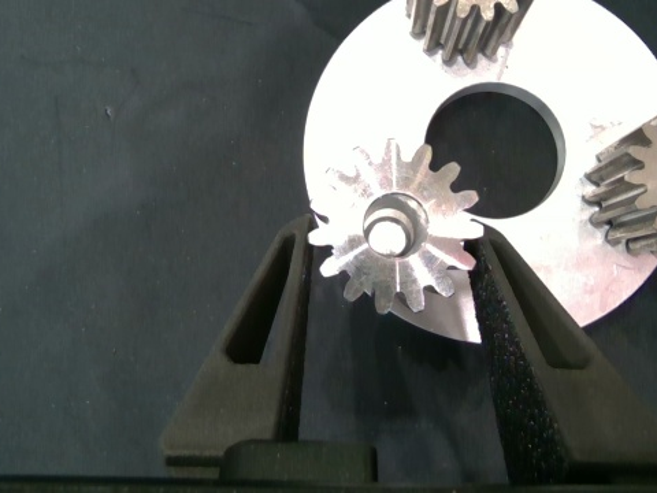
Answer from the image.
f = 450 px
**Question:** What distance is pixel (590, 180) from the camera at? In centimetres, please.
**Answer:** That's 15.5 cm.

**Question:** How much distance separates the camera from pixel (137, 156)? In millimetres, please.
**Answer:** I'd estimate 176 mm.

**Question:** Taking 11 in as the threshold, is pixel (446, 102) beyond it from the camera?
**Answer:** nope

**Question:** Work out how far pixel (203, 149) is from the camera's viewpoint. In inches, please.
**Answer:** Pixel (203, 149) sits about 6.9 in away.

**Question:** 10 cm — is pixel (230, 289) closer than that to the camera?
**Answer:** nope

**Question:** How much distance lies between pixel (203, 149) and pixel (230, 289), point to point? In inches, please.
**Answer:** Approximately 2.2 in.

